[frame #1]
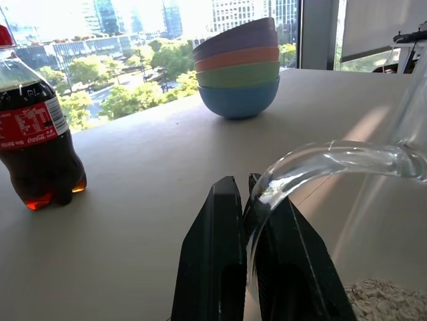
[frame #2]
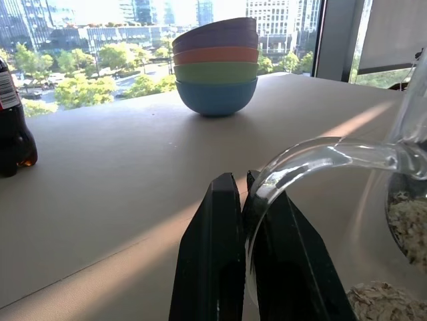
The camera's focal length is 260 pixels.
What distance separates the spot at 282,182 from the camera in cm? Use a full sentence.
Relative to the camera, the spot at 282,182 sits at a depth of 7.7 centimetres.

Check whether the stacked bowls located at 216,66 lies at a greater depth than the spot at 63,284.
Yes

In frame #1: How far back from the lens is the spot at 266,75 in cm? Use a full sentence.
The distance from the camera to the spot at 266,75 is 34.7 centimetres.

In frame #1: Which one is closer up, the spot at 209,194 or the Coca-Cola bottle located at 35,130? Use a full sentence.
Between the spot at 209,194 and the Coca-Cola bottle located at 35,130, the lens is nearest to the spot at 209,194.

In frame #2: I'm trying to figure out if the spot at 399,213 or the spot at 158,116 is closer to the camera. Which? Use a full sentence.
For the spot at 399,213 versus the spot at 158,116, closer to the camera is the spot at 399,213.

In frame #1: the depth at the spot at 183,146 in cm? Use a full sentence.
From the look of it, the spot at 183,146 is 31.6 centimetres from the camera.

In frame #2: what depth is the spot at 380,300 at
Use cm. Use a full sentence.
Looking through the camera, the spot at 380,300 is about 11.1 centimetres away.

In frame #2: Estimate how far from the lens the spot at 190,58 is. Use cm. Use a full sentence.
Along the camera's viewing axis, the spot at 190,58 is 33.8 centimetres out.

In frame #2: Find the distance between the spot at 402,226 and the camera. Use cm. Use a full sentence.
The depth of the spot at 402,226 is 15.2 centimetres.

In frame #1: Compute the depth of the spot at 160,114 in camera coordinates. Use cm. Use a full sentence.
Looking through the camera, the spot at 160,114 is about 43.8 centimetres away.

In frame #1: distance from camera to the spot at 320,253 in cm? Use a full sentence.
In camera coordinates, the spot at 320,253 has a depth of 6.3 centimetres.

